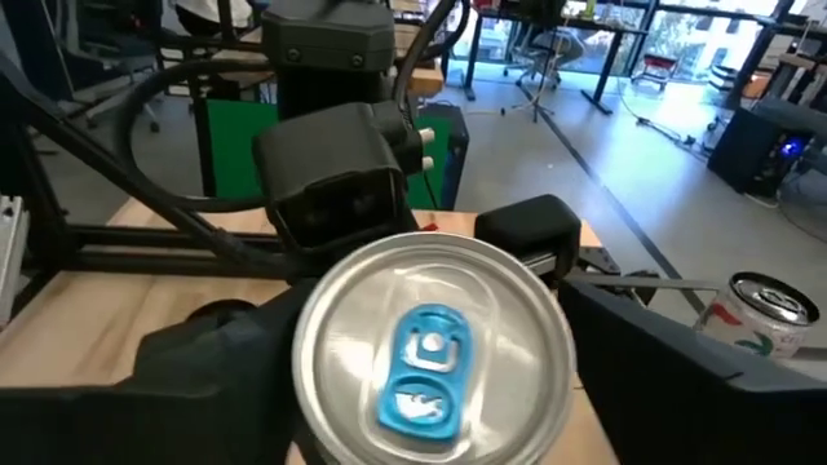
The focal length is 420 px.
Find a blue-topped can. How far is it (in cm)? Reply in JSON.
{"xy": [434, 348], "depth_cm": 8.2}
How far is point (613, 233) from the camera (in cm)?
232.5
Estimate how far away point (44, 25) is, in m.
2.50
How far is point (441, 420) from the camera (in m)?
0.07
